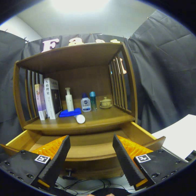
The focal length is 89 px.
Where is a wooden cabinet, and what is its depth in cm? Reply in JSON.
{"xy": [77, 58], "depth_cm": 45.7}
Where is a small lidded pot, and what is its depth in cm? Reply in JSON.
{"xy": [105, 103], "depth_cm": 58.4}
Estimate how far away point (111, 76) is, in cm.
61.9
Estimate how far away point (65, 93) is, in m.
0.652
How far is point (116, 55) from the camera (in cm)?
43.9
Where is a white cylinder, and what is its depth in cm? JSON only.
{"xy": [80, 119], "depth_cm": 35.9}
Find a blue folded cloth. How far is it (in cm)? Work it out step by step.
Pixel: (70, 112)
Opposite edges: (59, 114), (81, 111)
Span in pixels = sqrt((81 - 59)^2 + (114 - 111)^2) = 22 px
Physical span: about 13.4 cm
Distance = focal length * physical span / span in pixels = 89 * 13.4 / 22 = 54.2 cm
